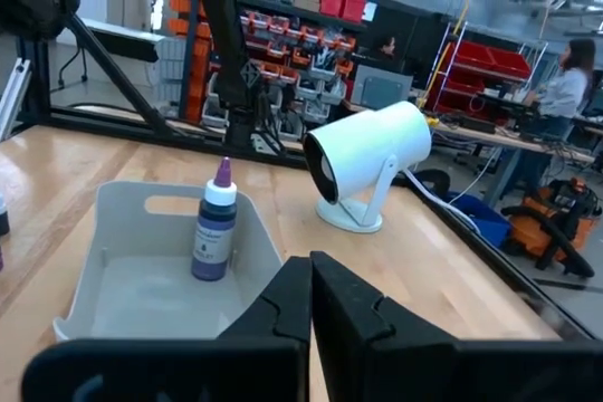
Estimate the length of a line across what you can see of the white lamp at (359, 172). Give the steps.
Real size ≈ 15.6 cm
Edges: (316, 184), (427, 156)
Size in pixels = √((427 − 316)² + (184 − 156)²) = 114 px
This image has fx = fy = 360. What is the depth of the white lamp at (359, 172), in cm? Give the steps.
Distance from the camera = focal length × real size / size in pixels = 360 × 15.6 / 114 = 49.3 cm
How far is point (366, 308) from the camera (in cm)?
6.9
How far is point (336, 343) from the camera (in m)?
0.076
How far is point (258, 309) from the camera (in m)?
0.069
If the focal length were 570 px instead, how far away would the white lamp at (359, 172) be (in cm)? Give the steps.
Distance from the camera = focal length × real size / size in pixels = 570 × 15.6 / 114 = 78.0 cm
